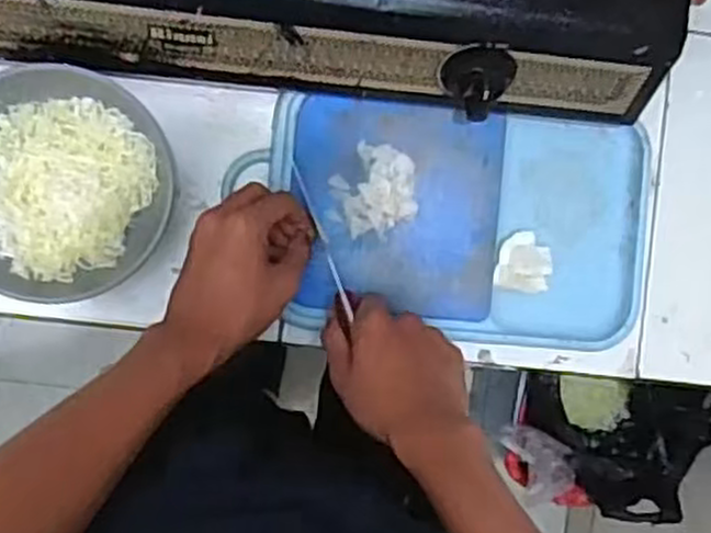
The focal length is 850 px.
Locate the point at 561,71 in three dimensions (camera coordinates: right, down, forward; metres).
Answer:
(0.148, -0.140, 0.609)

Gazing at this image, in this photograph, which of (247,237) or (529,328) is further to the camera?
(529,328)

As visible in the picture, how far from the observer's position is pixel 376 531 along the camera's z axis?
44.4 centimetres

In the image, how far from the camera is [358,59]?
0.602 m

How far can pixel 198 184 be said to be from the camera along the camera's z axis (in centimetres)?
67.7

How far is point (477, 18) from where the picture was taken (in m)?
0.573

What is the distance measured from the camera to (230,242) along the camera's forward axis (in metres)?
0.558

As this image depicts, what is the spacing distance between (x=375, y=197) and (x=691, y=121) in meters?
0.286

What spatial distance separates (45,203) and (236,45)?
175 mm

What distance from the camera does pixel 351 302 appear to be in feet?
2.030

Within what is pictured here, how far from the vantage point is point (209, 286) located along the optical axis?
0.555 metres

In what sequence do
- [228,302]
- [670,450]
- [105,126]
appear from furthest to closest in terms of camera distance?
[670,450] > [105,126] > [228,302]

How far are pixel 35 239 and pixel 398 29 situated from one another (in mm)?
294

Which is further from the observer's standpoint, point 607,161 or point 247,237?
point 607,161

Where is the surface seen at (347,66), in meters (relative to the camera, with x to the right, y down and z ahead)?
(-0.006, -0.143, 0.607)

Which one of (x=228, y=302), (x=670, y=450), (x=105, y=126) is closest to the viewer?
(x=228, y=302)

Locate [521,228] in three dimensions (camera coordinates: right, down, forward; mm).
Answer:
(133, -30, 677)

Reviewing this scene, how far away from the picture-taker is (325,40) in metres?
0.589

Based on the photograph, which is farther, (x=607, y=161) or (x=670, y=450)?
(x=670, y=450)

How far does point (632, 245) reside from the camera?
0.683m

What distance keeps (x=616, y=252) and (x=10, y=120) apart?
1.541 feet

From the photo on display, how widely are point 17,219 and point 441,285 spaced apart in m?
0.314

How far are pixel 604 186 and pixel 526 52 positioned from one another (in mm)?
153
